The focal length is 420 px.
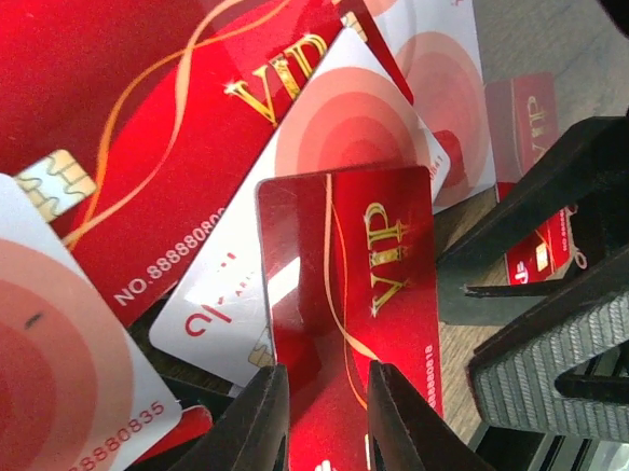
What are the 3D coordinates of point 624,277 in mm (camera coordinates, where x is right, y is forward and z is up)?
(56, 74, -8)

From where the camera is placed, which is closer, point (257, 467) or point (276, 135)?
point (257, 467)

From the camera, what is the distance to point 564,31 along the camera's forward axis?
0.595 feet

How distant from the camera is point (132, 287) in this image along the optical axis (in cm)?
7.8

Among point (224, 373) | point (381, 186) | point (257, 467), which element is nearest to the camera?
point (257, 467)

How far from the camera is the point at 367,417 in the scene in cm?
11.2

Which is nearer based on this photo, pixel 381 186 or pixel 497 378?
pixel 497 378

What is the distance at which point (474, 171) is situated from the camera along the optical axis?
14.4 cm

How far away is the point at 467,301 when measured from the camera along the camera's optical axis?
0.129 meters

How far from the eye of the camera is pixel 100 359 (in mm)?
75

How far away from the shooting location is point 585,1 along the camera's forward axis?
19.2 centimetres

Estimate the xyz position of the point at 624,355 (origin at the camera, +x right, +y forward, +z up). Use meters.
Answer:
(0.177, 0.235, -0.069)

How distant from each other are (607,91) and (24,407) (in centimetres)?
26.7

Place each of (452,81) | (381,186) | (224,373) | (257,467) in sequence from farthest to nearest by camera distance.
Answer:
(452,81)
(381,186)
(224,373)
(257,467)

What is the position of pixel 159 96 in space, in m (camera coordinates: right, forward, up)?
(-0.029, 0.080, 0.026)

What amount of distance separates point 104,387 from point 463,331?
0.115 meters

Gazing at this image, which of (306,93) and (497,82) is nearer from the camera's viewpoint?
(306,93)

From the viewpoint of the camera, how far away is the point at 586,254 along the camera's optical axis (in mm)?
138

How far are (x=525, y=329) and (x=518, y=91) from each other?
0.114m

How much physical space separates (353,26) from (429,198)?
0.051 m

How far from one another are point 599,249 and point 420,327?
0.208 feet

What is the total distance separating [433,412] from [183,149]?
66 mm

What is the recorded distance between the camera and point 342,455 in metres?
0.108
